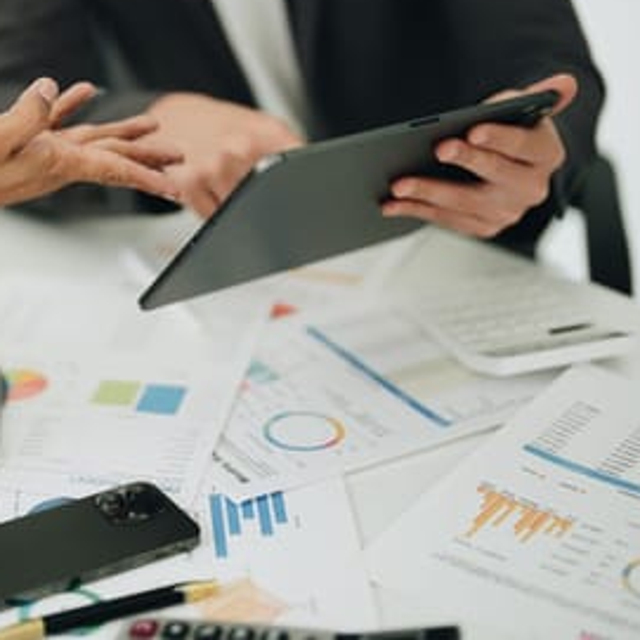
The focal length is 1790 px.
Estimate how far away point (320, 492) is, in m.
1.003
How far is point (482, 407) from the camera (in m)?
1.082
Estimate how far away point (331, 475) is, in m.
1.016
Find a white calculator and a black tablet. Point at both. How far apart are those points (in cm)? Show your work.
White calculator: at (518, 322), depth: about 115.7 cm
Black tablet: at (320, 199), depth: about 107.0 cm
Difference across the image: about 15.8 cm
Depth difference = 115.7 - 107.0 = 8.7 cm
Total distance = sqrt(difference across the image^2 + depth difference^2) = sqrt(15.8^2 + 8.7^2) = 18.0 cm
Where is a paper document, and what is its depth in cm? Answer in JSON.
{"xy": [76, 390], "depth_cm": 111.0}
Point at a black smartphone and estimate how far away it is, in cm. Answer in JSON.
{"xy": [62, 546], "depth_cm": 94.7}
